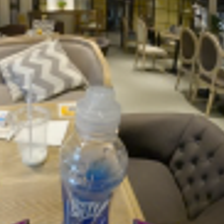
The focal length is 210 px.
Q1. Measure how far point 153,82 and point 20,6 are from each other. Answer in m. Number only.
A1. 4.56

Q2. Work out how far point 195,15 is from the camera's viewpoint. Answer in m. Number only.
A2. 6.21

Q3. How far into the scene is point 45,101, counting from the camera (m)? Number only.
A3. 1.27

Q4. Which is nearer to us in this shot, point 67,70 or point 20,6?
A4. point 67,70

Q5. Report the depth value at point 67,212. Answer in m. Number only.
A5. 0.22

